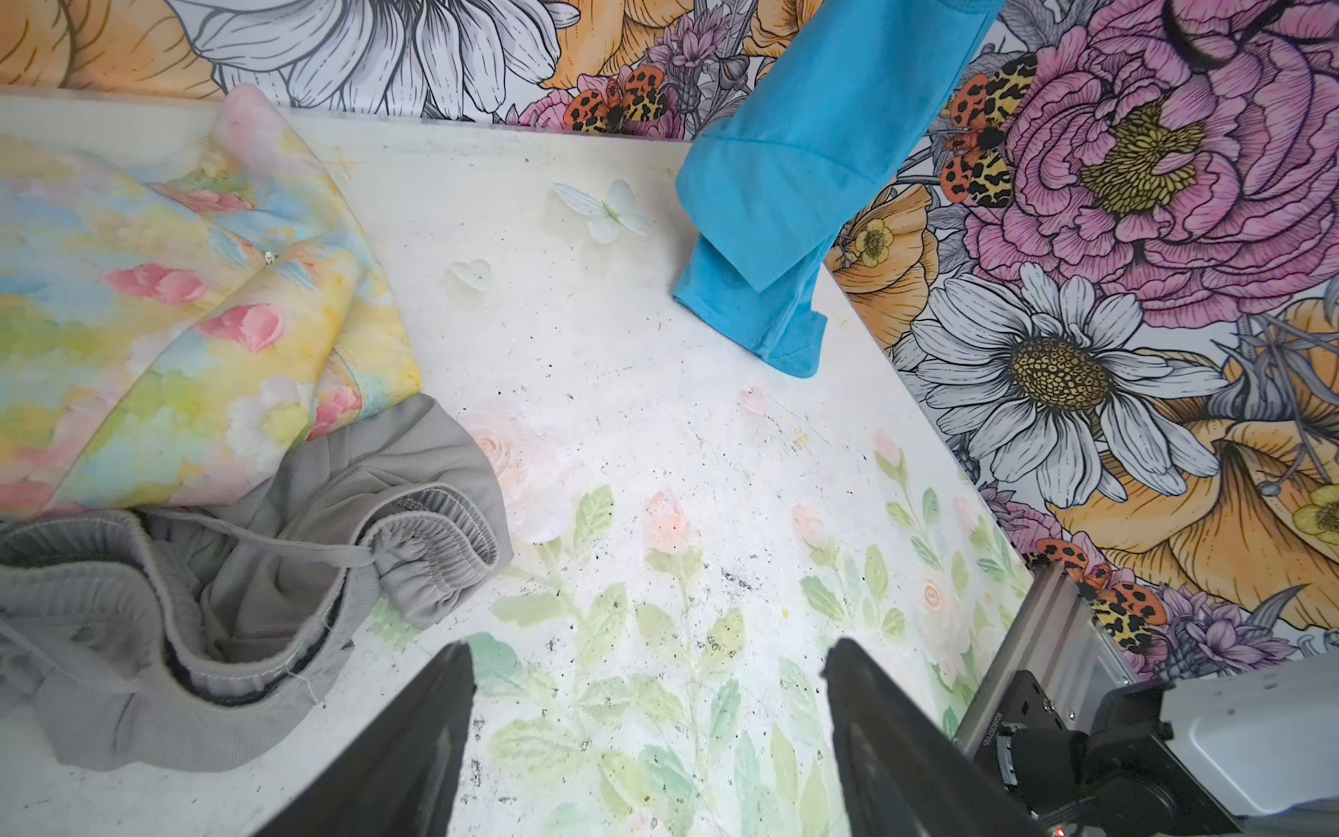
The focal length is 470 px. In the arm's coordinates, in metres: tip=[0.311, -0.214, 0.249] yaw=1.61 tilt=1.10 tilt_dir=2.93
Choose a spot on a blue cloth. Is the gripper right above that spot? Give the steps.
Blue cloth: at (788, 167)
Spot straight below the gripper: (471, 711)
Gap right in the image: about 0.172 m
Gap up in the image: about 0.382 m
Image right, in the arm's axes = (cos(yaw), sin(yaw)) = (cos(1.61), sin(1.61)) = (-0.039, 0.999)
Image up, in the arm's axes = (-sin(yaw), cos(yaw)) = (-0.999, -0.039)
Move = gap right * image right + gap up * image up = 0.172 * (-0.039, 0.999) + 0.382 * (-0.999, -0.039) = (-0.388, 0.157) m
Target = tip + move = (0.311, -0.214) + (-0.388, 0.157) = (-0.077, -0.057) m
Length of the move = sqrt((-0.388)^2 + 0.157^2) = 0.419 m
Lined up (within 0.02 m)? 0.419 >= 0.02, so no
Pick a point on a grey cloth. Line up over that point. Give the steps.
Grey cloth: at (178, 623)
Spot straight below the gripper: (471, 711)
Gap right in the image: about -0.126 m
Gap up in the image: about 0.026 m
Image right, in the arm's axes = (cos(yaw), sin(yaw)) = (cos(1.61), sin(1.61)) = (-0.039, 0.999)
Image up, in the arm's axes = (-sin(yaw), cos(yaw)) = (-0.999, -0.039)
Move = gap right * image right + gap up * image up = -0.126 * (-0.039, 0.999) + 0.026 * (-0.999, -0.039) = (-0.021, -0.127) m
Target = tip + move = (0.311, -0.214) + (-0.021, -0.127) = (0.290, -0.341) m
Length of the move = sqrt((-0.021)^2 + (-0.127)^2) = 0.129 m
Lined up before the move (within 0.02 m)? 0.129 >= 0.02, so no
